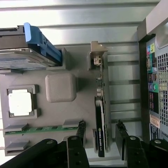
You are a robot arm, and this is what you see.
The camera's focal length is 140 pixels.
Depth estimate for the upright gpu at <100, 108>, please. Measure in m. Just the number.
0.202
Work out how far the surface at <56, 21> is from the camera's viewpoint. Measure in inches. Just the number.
11.2
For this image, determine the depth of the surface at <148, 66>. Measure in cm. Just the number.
24.6
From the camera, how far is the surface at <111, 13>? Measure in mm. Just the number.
278
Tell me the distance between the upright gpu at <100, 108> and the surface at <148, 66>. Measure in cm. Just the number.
12.7
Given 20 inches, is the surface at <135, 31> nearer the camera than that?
yes
